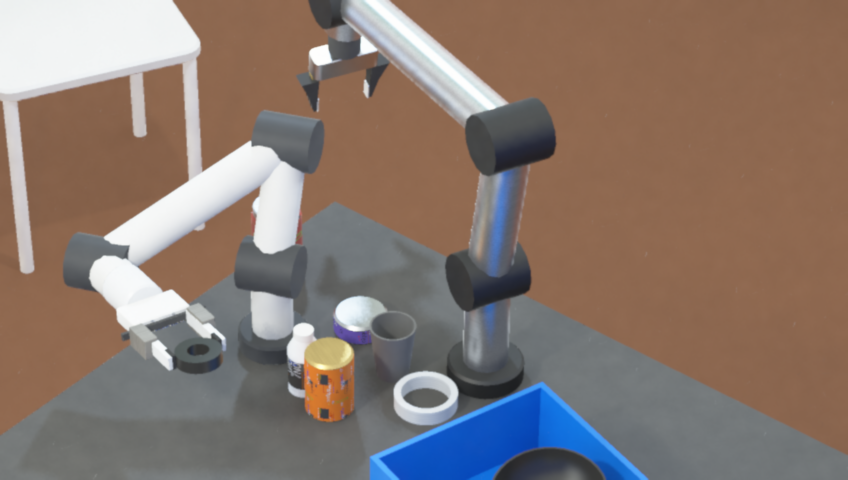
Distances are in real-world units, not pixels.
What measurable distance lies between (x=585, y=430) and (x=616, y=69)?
2.483 m

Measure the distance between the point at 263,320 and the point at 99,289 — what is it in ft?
0.907

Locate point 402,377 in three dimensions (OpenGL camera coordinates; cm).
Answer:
(-3.3, -21.0, -403.1)

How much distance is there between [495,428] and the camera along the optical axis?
383.1cm

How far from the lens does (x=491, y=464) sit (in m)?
3.869

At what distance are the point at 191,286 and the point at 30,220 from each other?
0.426 metres

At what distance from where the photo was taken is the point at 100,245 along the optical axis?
392.3cm

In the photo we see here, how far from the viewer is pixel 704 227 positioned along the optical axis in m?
5.663

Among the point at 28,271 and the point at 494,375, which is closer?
the point at 494,375

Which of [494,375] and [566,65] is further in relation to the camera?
[566,65]

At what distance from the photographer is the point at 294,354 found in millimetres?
3959

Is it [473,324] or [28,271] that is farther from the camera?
[28,271]

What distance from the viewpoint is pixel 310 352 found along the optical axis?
3.916 m

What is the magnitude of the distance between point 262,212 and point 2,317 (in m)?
1.561

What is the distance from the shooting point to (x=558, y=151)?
5885mm

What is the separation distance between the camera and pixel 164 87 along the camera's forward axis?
607.6cm

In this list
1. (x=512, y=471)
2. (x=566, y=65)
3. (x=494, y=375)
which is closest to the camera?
(x=512, y=471)

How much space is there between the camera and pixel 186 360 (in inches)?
145.42

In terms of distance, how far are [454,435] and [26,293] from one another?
1.893 m

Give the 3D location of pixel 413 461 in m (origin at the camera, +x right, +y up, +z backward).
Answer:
(-0.015, -0.316, -3.763)

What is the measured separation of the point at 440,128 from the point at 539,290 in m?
0.624

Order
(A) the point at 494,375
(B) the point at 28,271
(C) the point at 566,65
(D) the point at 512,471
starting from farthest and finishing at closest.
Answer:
(C) the point at 566,65
(B) the point at 28,271
(A) the point at 494,375
(D) the point at 512,471

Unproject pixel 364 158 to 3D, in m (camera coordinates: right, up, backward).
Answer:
(-0.132, 0.181, -5.857)
